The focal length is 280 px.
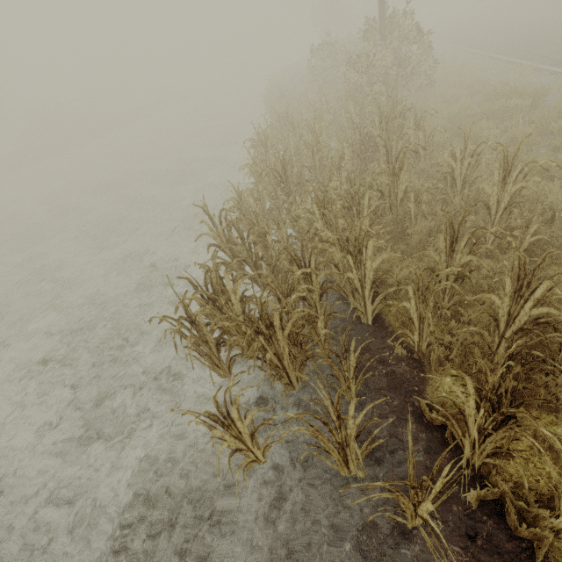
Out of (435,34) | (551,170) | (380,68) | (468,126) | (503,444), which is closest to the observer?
(503,444)

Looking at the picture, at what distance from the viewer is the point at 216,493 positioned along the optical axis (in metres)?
3.35

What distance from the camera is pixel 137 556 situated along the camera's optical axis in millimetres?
3094

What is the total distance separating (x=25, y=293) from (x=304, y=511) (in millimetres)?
10101

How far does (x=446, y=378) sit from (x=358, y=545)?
209 centimetres

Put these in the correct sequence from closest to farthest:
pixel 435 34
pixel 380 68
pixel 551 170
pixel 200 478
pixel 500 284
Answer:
1. pixel 200 478
2. pixel 500 284
3. pixel 551 170
4. pixel 380 68
5. pixel 435 34

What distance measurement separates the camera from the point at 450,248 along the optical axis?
3473 mm

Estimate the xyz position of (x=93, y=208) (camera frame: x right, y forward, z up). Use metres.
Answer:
(-9.30, 13.94, 3.59)

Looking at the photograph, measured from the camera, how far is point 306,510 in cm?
299

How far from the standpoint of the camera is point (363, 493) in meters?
2.97

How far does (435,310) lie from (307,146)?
6056mm

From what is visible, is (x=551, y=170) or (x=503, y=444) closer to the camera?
(x=503, y=444)

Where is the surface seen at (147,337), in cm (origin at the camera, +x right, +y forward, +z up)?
(-274, 578, -116)

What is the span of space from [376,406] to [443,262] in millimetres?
2027

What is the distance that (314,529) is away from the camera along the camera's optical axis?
2.86 metres

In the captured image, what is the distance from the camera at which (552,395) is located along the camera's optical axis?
310 cm

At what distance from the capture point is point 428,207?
622cm

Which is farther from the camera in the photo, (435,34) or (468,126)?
(435,34)

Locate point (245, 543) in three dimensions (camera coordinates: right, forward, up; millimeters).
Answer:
(-371, 2934, -2746)

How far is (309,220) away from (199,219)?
5642 mm

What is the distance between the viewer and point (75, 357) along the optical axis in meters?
5.86

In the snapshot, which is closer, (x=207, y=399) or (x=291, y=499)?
(x=291, y=499)
